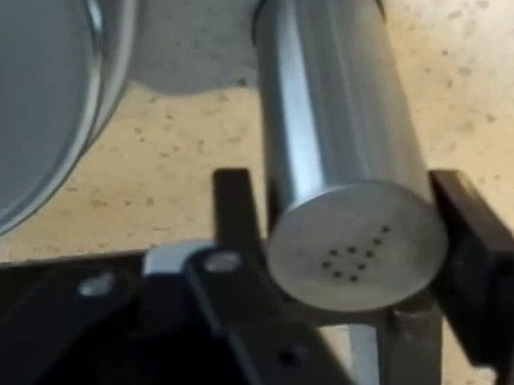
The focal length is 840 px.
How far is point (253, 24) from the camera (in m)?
0.220
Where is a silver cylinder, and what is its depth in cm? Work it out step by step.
Pixel: (359, 234)
Edge pixels: (265, 144), (415, 135)
Apparent size = sqrt((415 - 265)**2 + (144 - 135)**2) = 150 px
True size ~ 2.9 cm
Distance from the camera = focal length * true size / apparent size = 840 * 2.9 / 150 = 16.2 cm
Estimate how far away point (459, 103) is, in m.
0.232
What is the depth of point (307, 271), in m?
0.158
